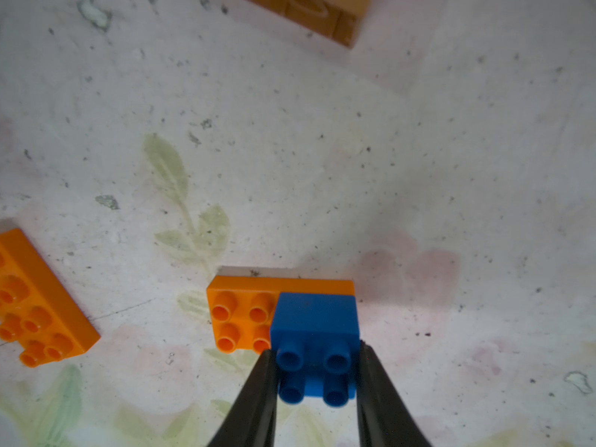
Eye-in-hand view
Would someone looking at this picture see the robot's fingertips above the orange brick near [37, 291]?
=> No.
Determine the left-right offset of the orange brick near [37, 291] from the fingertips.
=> Best guess: 5.0 inches left.
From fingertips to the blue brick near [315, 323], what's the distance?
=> Roughly 0.7 inches.
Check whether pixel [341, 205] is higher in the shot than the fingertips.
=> Yes.
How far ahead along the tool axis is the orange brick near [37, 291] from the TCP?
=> It's 1.0 inches.
